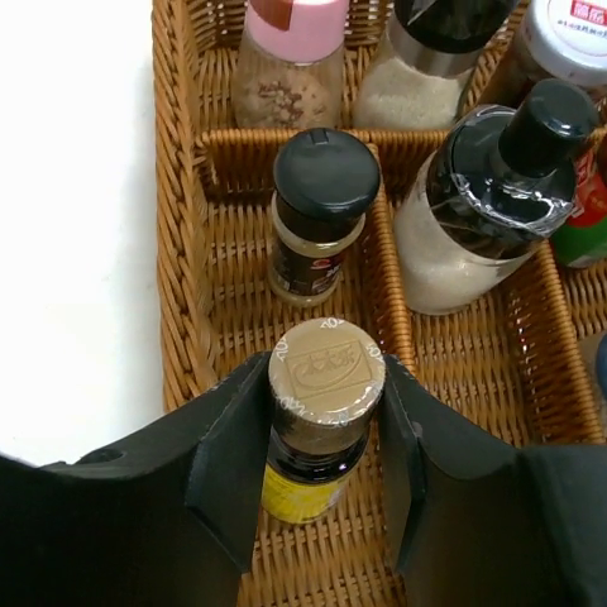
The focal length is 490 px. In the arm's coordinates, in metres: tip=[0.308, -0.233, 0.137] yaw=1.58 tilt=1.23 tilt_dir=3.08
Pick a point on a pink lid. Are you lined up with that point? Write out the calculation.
Pink lid: pixel (296, 30)
Spot straight below the gripper: (324, 365)
Gap right in the picture ≈ -0.010 m
Gap up in the picture ≈ 0.155 m
Picture right, in the arm's axes = (cos(yaw), sin(yaw)) = (cos(1.58), sin(1.58)) = (-0.009, 1.000)
Picture up, in the arm's axes = (-sin(yaw), cos(yaw)) = (-1.000, -0.009)
Move = gap right * picture right + gap up * picture up = -0.010 * (-0.009, 1.000) + 0.155 * (-1.000, -0.009) = (-0.155, -0.011) m
Target = tip + move = (0.308, -0.233) + (-0.155, -0.011) = (0.153, -0.244) m
Distance to move = sqrt((-0.155)^2 + (-0.011)^2) = 0.155 m
Lined up (within 0.02 m)? 0.155 >= 0.02, so no
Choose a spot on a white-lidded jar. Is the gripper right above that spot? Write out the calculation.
White-lidded jar: pixel (288, 79)
Spot straight below the gripper: (324, 365)
Gap right in the picture ≈ -0.011 m
Gap up in the picture ≈ 0.156 m
Picture right, in the arm's axes = (cos(yaw), sin(yaw)) = (cos(1.58), sin(1.58)) = (-0.009, 1.000)
Picture up, in the arm's axes = (-sin(yaw), cos(yaw)) = (-1.000, -0.009)
Move = gap right * picture right + gap up * picture up = -0.011 * (-0.009, 1.000) + 0.156 * (-1.000, -0.009) = (-0.156, -0.012) m
Target = tip + move = (0.308, -0.233) + (-0.156, -0.012) = (0.152, -0.245) m
Distance to move = sqrt((-0.156)^2 + (-0.012)^2) = 0.156 m
Lined up (within 0.02 m)? 0.156 >= 0.02, so no
